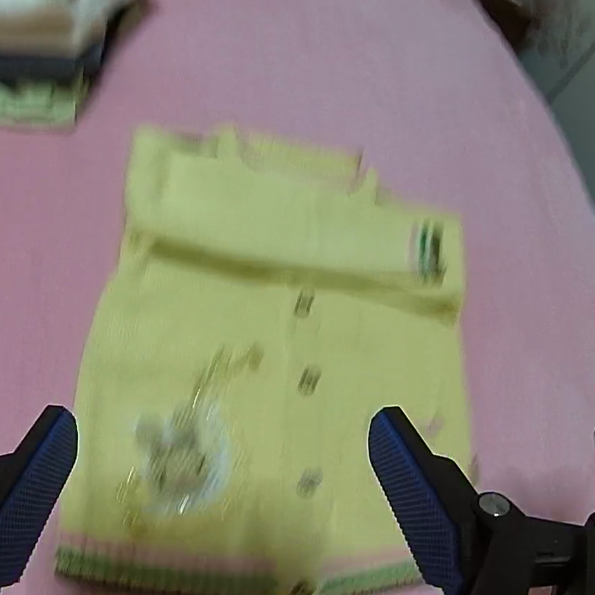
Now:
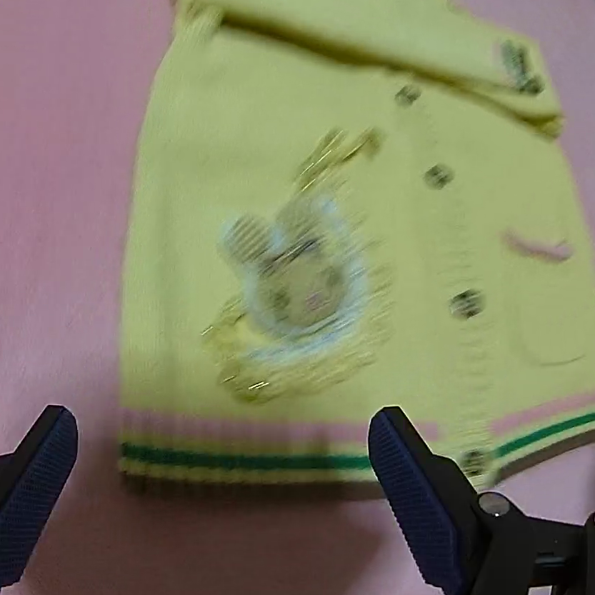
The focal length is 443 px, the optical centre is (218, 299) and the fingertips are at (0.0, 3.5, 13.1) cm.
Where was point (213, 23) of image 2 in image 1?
[146, 252]
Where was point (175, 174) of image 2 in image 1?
[103, 383]
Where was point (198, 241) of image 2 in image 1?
[116, 430]
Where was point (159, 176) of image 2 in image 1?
[92, 385]
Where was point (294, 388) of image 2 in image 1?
[167, 534]
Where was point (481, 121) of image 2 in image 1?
[374, 316]
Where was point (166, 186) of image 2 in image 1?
[96, 391]
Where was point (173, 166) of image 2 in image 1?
[102, 377]
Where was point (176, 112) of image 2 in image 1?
[109, 334]
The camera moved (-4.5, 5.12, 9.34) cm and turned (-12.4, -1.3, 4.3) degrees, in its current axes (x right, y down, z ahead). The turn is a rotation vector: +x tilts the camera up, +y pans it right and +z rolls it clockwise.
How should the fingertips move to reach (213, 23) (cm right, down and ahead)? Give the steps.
In image 1: (146, 252)
Lens distortion: too large to triangulate
Depth ≈ 20.7 cm
Right of the camera ≈ -0.3 cm
Down from the camera ≈ -15.0 cm
Offset = (right, down, depth) - fingertips = (-0.3, -15.0, 20.7) - (0.0, 3.5, 13.1) = (-0.3, -18.5, 7.6) cm
Between the fingers? no
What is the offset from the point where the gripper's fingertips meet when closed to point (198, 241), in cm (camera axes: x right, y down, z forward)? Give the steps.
In image 1: (116, 430)
Lens distortion: too large to triangulate
Depth ≈ 17.2 cm
Right of the camera = (x - centre x) × depth / focal length = (198 - 218) × 17.2 / 443 = -0.8 cm
Down from the camera = (y - centre y) × depth / focal length = (241 - 299) × 17.2 / 443 = -2.3 cm
Offset = (right, down, depth) - fingertips = (-0.8, -2.3, 17.2) - (0.0, 3.5, 13.1) = (-0.8, -5.8, 4.1) cm
Between the fingers? no
